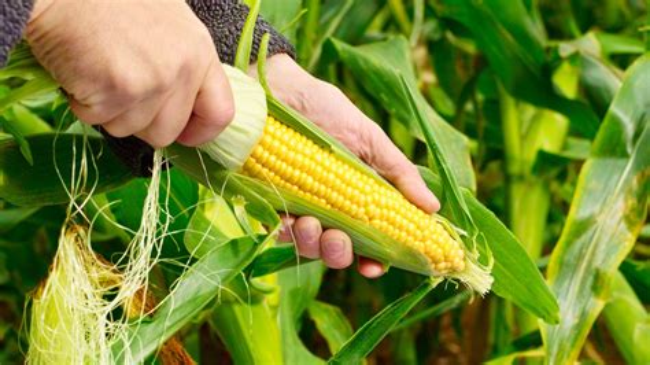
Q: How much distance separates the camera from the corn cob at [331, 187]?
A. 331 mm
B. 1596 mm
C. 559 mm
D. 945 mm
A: D.
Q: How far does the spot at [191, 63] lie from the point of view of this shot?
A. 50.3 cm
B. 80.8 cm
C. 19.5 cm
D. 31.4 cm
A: B.
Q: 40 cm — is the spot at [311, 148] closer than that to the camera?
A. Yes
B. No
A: B.
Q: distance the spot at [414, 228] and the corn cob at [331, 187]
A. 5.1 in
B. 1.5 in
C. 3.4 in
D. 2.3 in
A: D.
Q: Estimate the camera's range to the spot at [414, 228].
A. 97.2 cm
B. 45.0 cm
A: A.
